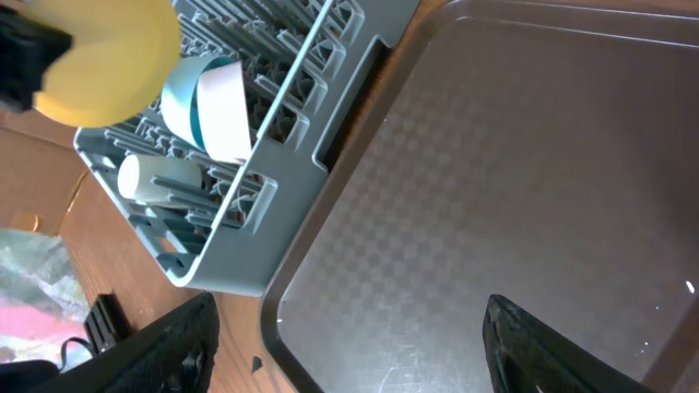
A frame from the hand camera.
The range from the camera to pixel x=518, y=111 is 29.5 cm.
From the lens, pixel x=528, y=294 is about 25.7 cm away.
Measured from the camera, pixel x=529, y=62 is 30.0 cm away.
